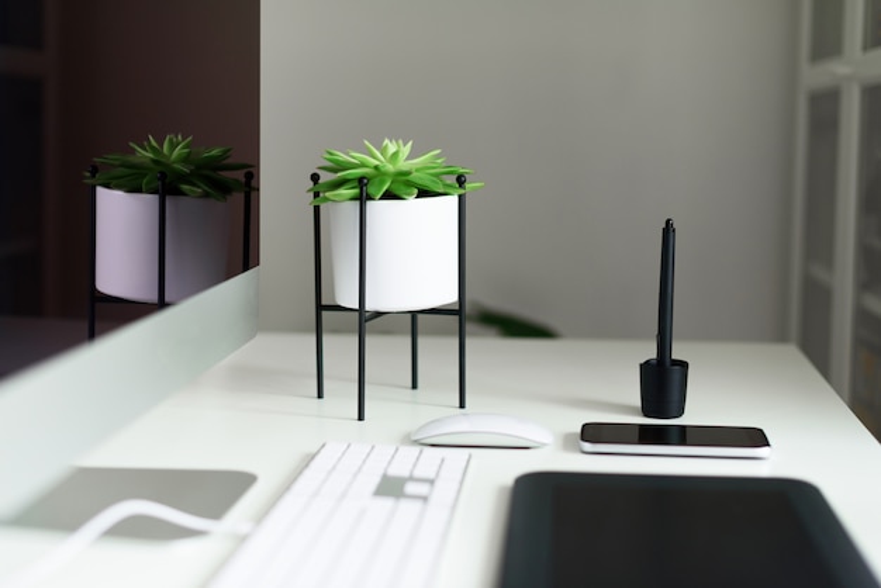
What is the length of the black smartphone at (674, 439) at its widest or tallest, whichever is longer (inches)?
5.5 in
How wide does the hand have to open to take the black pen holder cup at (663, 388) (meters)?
0.036 m
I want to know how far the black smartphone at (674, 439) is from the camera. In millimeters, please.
1362 mm
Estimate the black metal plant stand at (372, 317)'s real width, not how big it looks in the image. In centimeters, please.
11.9 cm
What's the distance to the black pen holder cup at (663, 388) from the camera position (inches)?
57.6 in
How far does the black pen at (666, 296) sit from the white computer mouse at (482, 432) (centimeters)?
21.1 cm
